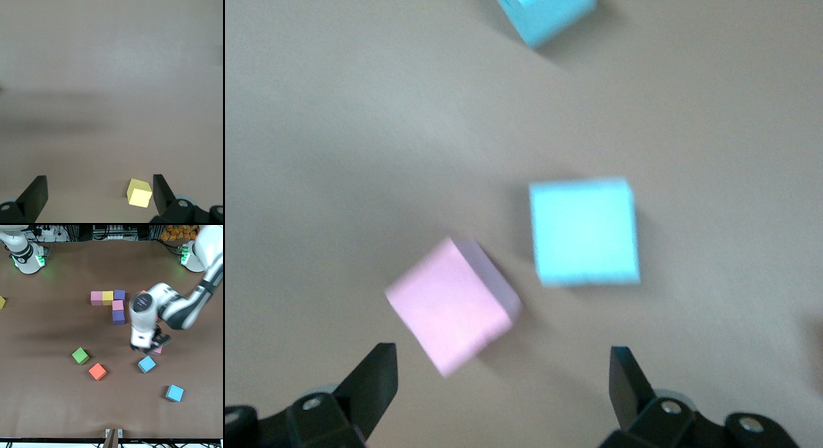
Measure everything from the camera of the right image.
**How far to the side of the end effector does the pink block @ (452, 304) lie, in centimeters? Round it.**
4 left

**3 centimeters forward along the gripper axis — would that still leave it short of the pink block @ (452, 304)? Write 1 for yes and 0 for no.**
1

